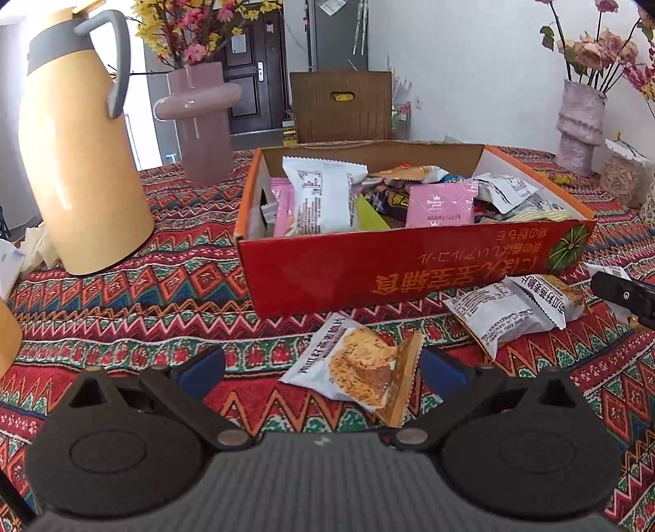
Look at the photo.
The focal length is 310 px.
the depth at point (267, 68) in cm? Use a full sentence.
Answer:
From where the picture was taken, point (267, 68) is about 377.3cm away.
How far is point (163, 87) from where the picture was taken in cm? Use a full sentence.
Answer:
The distance between the lens and point (163, 87) is 222.6cm.
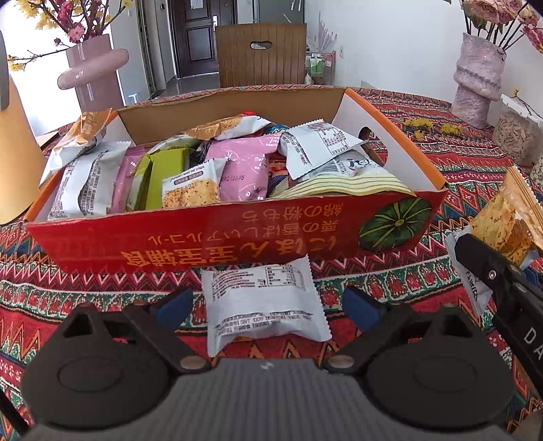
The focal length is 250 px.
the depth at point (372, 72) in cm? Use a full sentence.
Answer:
From where the picture was taken, point (372, 72) is about 114.9cm away.
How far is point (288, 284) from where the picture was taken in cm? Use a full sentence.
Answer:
The distance between the lens and point (288, 284) is 15.4cm.
